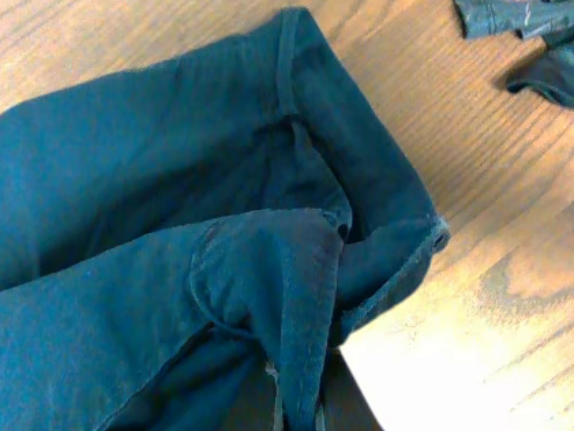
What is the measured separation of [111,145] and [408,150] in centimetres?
21.3

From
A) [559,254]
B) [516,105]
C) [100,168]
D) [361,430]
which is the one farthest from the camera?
[100,168]

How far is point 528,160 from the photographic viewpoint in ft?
0.952

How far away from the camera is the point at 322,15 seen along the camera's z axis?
1.105ft

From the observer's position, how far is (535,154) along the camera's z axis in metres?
0.290

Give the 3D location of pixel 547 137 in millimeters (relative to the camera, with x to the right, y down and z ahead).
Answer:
(175, -53, 291)

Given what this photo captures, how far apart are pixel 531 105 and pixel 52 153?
1.130 feet

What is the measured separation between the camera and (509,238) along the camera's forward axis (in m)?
0.283

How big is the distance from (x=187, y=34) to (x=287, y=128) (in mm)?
122

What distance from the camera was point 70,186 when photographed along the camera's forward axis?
0.322 metres

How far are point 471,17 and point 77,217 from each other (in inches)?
12.21

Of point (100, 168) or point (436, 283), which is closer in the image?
point (436, 283)

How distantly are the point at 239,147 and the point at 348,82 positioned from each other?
0.089 metres

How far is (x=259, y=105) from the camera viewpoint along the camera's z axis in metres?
0.318

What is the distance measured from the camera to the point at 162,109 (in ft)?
1.071

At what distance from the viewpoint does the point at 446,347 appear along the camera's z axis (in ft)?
0.908

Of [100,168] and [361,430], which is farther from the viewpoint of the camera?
[100,168]

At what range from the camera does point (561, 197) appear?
0.927 feet

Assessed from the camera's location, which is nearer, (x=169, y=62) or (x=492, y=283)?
(x=492, y=283)

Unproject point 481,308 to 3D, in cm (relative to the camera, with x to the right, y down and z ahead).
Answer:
(12.4, 5.9, 27.7)

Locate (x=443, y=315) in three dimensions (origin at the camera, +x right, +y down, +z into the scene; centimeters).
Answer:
(10.0, 6.4, 28.1)

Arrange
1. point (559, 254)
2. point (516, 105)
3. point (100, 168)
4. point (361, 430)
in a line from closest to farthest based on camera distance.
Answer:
point (361, 430) → point (559, 254) → point (516, 105) → point (100, 168)

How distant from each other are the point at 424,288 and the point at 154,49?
275 millimetres
